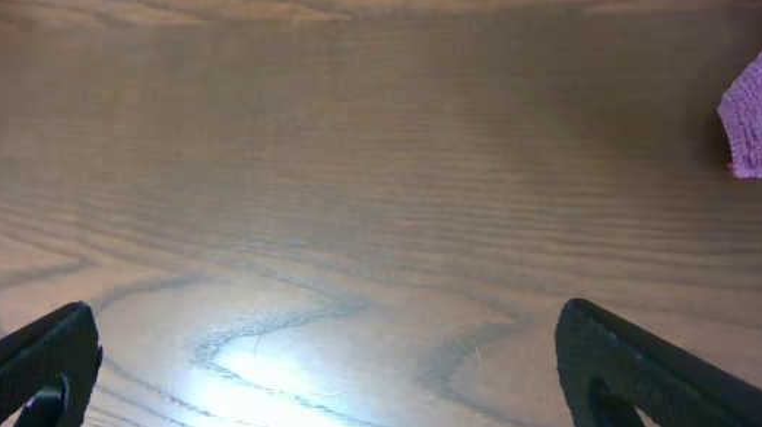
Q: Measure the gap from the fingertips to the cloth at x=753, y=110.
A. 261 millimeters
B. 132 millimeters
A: A. 261 millimeters
